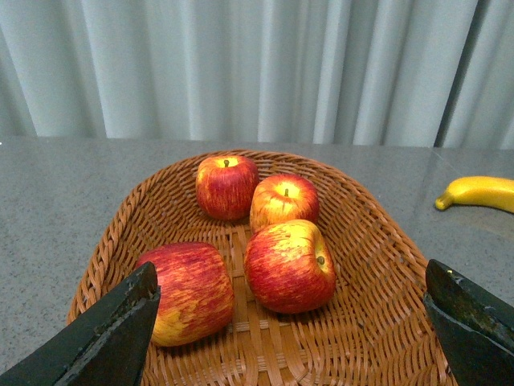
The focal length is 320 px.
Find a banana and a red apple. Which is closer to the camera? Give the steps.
Banana: pixel (493, 192), depth ≈ 41.4 cm
Red apple: pixel (227, 178), depth ≈ 31.7 cm
Compare the depths: 31.7 < 41.4
Answer: red apple
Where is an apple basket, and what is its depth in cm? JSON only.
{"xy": [372, 337], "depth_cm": 23.0}
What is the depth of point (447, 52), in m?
0.539
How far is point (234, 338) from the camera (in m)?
0.235
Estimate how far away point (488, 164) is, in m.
0.565
